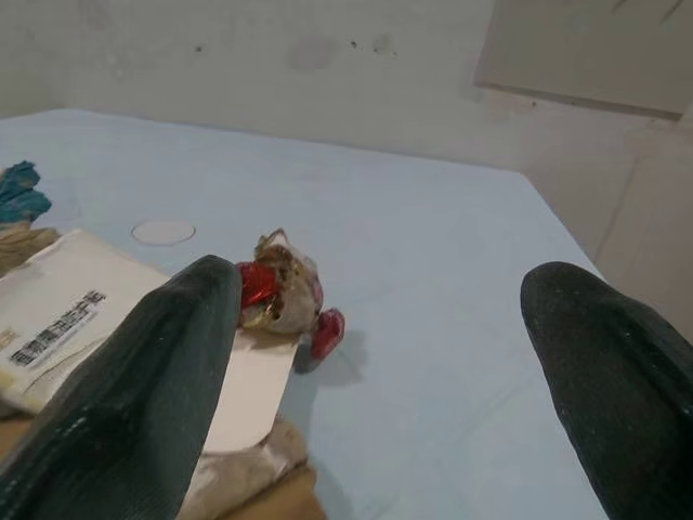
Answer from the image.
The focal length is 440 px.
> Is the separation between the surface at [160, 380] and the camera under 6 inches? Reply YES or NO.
YES
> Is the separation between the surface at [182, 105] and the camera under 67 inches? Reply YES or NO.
YES
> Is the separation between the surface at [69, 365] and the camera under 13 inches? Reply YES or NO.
YES
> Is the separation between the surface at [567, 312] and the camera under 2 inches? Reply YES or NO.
NO
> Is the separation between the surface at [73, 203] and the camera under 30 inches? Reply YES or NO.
YES
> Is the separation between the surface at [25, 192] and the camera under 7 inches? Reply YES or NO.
NO
